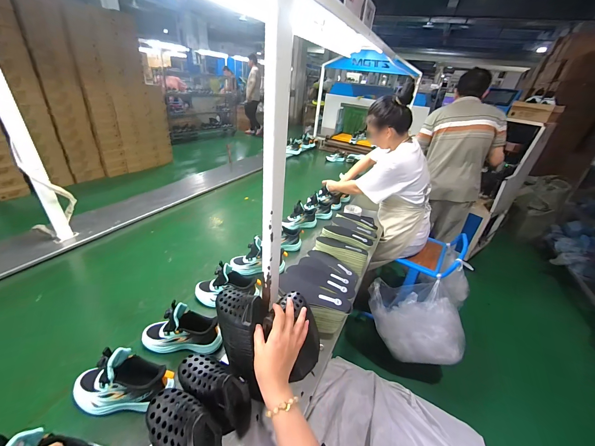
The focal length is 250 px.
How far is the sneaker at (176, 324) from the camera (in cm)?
64.1
